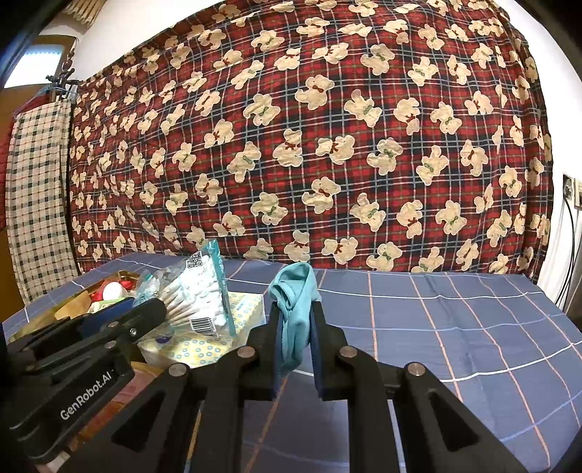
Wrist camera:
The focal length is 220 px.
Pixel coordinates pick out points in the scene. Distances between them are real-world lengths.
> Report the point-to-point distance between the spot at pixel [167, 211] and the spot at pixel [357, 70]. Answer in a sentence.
They're about 20.9 inches apart.
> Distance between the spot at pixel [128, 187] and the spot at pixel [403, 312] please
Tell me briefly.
About 28.6 inches.
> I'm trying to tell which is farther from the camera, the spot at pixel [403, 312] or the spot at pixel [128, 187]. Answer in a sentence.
The more distant is the spot at pixel [128, 187].
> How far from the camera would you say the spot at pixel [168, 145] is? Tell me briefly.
17.2 inches or so.
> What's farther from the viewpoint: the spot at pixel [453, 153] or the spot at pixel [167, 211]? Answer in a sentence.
The farther one is the spot at pixel [167, 211].
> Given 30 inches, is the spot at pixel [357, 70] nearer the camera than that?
yes
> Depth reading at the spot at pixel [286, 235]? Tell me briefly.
Approximately 18.2 inches.
